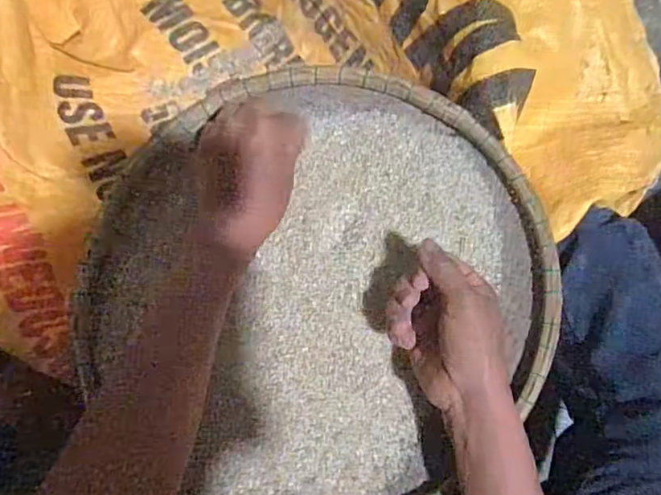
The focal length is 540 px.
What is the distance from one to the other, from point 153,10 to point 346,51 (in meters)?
0.205

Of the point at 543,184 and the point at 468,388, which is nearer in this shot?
the point at 468,388

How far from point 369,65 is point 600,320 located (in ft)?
1.178

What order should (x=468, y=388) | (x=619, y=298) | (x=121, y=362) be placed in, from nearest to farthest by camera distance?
(x=468, y=388) → (x=619, y=298) → (x=121, y=362)

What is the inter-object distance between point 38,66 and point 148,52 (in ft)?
0.368

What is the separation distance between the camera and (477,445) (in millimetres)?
344

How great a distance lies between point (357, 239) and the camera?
0.462 meters

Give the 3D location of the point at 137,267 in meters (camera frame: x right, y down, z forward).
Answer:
(-0.162, 0.020, 0.489)

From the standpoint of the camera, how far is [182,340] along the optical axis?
0.463m

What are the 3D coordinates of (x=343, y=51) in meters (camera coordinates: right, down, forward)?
(0.019, -0.213, 0.611)

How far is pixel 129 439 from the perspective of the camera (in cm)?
43.7

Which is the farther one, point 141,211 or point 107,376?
point 141,211

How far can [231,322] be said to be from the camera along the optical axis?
466 millimetres

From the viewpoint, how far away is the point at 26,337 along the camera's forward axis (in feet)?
1.599

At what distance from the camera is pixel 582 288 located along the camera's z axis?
434 mm

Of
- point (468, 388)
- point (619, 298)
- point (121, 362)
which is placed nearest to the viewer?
point (468, 388)

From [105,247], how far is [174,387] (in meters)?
0.137

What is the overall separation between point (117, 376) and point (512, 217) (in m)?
0.352

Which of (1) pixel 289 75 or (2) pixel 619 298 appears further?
(1) pixel 289 75

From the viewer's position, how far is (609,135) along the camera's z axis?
48.0cm

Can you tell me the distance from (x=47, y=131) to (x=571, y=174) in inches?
20.09

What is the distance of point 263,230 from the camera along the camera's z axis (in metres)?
0.424

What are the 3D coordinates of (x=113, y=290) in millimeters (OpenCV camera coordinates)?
(-179, 39, 481)
